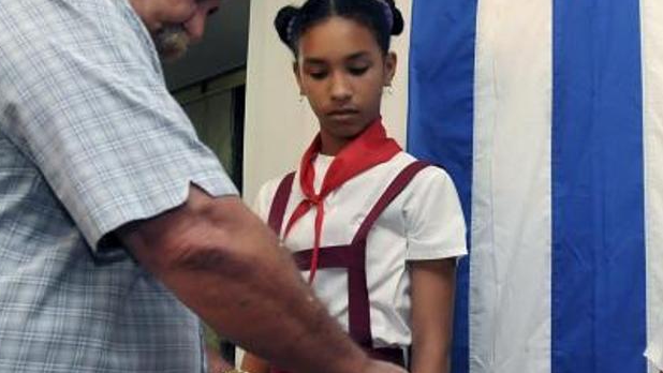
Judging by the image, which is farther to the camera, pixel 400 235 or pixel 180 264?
pixel 400 235

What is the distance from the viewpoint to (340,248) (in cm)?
153

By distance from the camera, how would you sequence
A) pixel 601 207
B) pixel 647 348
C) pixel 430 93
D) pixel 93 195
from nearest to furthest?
1. pixel 93 195
2. pixel 647 348
3. pixel 601 207
4. pixel 430 93

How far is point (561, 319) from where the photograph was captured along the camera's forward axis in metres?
1.65

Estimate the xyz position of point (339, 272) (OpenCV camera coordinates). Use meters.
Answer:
(0.01, 0.12, 1.53)

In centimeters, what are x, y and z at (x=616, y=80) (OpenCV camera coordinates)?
(44, -16, 162)

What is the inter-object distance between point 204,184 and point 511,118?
1022 millimetres

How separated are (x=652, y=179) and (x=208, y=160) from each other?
2.95 feet

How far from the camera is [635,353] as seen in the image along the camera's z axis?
153 cm

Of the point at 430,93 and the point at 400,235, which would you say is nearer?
the point at 400,235

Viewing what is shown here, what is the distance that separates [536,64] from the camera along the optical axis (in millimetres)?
1747

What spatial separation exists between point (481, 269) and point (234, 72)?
3192 mm

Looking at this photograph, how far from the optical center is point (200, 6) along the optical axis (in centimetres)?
116

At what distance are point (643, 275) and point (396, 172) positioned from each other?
0.40m

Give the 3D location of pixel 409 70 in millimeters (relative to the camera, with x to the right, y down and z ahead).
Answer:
(146, -218, 1985)

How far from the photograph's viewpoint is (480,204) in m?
1.80

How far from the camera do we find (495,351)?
1735mm

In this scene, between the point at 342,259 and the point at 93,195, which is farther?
the point at 342,259

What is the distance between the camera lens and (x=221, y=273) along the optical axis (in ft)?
2.80

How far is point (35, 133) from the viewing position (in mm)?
860

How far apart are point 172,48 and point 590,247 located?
29.9 inches

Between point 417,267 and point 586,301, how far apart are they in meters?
0.28

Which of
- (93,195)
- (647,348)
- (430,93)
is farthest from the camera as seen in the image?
(430,93)
